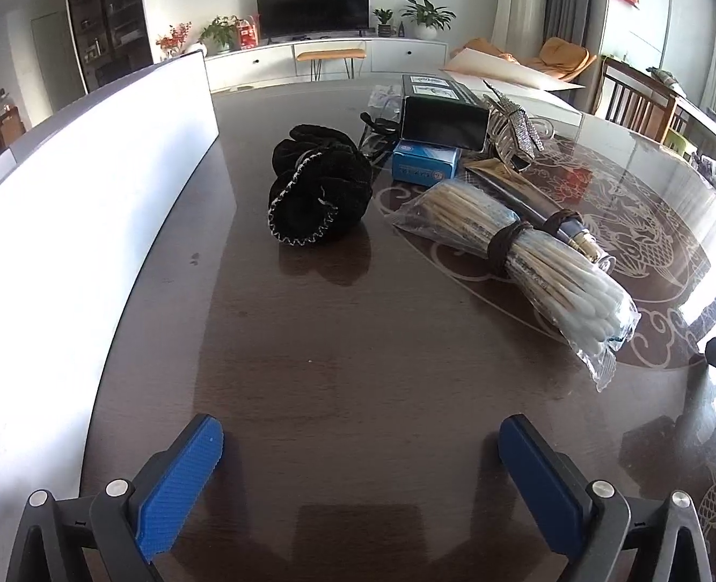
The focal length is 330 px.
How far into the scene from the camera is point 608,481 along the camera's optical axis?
8.9cm

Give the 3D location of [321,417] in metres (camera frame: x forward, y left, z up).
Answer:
(0.115, 0.014, -0.046)

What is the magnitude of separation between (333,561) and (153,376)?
0.11 meters

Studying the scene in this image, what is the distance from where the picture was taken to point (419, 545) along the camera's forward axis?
0.08m

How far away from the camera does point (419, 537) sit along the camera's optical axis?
85mm

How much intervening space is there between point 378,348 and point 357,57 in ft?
8.12

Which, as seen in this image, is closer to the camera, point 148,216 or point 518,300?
point 518,300

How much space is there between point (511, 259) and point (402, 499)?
11.1 centimetres

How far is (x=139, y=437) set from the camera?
105mm

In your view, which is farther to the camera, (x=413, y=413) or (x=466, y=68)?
(x=466, y=68)

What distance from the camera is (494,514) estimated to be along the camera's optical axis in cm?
8.8

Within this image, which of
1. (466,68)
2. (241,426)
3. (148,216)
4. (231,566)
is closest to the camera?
(231,566)

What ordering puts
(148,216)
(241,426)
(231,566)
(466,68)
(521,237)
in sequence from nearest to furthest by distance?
(231,566), (241,426), (521,237), (148,216), (466,68)

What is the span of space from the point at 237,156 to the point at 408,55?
257.4cm

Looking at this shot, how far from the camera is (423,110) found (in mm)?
189

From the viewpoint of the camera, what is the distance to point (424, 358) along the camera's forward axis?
0.13 meters

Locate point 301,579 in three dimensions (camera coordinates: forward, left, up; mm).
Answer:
(75, 18, -92)

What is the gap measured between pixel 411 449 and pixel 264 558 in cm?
6.5

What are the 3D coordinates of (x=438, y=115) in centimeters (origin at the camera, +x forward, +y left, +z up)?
(19.1, -5.1, 11.5)

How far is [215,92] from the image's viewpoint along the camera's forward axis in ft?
7.28

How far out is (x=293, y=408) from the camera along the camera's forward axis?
11.7 centimetres

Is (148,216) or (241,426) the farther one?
(148,216)

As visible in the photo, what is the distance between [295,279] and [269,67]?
272.2 cm
